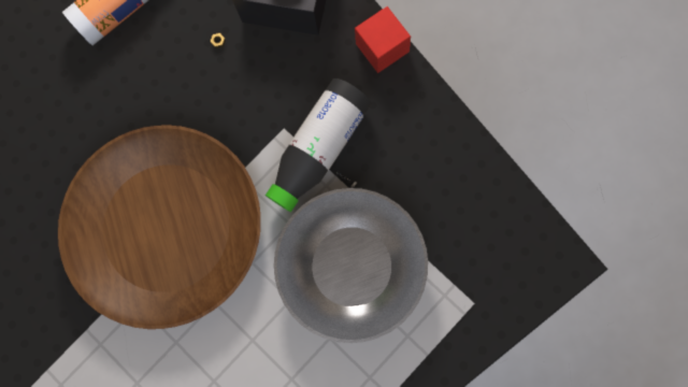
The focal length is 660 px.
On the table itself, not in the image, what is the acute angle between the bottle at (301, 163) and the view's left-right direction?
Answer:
~57 degrees
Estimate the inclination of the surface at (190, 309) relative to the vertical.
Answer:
~55 degrees
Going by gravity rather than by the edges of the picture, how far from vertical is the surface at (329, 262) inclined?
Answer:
~90 degrees
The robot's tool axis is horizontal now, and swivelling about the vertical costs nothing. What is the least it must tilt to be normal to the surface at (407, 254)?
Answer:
~45 degrees
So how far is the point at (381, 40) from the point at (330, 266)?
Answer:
~9 inches
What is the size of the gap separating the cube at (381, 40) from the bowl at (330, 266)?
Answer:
~5 inches
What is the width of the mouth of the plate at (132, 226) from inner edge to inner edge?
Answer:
~8 inches
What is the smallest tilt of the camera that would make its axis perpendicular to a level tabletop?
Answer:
~11 degrees
